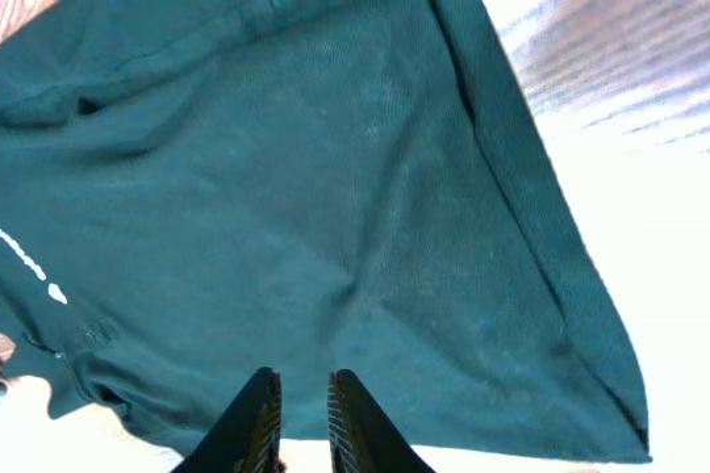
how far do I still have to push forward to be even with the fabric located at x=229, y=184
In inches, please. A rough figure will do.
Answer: 7 inches along the approach axis.
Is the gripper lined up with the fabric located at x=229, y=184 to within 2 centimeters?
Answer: No
